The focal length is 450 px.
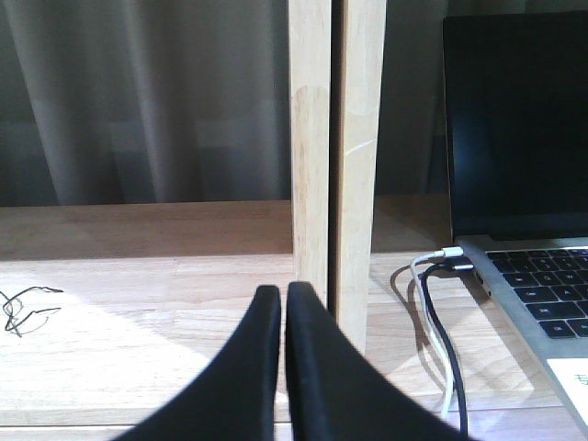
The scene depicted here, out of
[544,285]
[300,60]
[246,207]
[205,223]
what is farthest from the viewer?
[246,207]

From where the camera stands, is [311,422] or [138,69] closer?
[311,422]

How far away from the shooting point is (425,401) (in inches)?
11.74

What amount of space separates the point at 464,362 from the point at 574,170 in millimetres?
249

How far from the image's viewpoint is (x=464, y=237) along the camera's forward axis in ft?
1.444

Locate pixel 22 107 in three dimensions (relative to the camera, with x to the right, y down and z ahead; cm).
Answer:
(-34.6, -12.6, 60.7)

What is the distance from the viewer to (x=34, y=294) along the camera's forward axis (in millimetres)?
400

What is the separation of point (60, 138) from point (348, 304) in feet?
1.582

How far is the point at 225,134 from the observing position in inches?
24.01

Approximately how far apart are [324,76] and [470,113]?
0.295 meters

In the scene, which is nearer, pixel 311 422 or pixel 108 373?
pixel 311 422

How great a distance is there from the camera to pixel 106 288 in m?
0.404

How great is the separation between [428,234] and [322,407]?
43.8cm

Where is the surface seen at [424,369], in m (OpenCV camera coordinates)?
(0.096, 0.115, 0.314)

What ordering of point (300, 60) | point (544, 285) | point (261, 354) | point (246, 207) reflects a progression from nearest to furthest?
point (261, 354) → point (300, 60) → point (544, 285) → point (246, 207)

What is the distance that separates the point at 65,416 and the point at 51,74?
16.56 inches

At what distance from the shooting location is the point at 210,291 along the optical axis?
395mm

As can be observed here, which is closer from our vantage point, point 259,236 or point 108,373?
point 108,373

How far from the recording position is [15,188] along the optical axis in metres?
0.662

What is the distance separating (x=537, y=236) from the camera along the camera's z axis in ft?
1.460

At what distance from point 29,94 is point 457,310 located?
0.536m

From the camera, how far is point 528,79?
1.472 feet

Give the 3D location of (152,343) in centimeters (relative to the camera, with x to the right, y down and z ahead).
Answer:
(-9.7, 10.5, 34.0)
